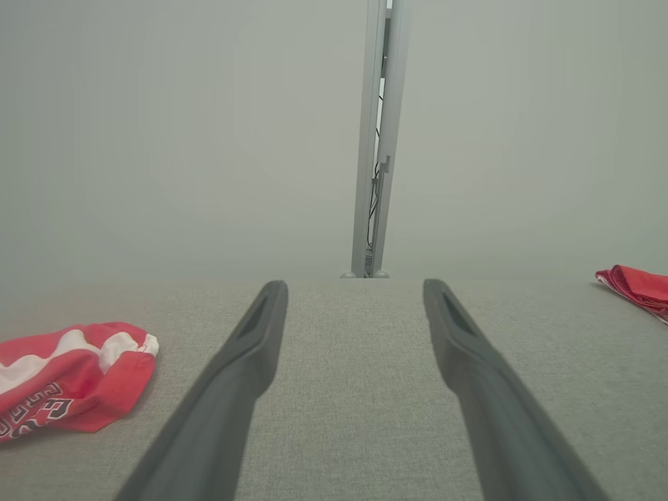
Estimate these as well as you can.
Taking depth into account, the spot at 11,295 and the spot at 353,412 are 89 cm apart.
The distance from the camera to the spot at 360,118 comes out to 66 cm.
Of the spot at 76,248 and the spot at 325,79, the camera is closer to the spot at 325,79.
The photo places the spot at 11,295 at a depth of 77 cm.
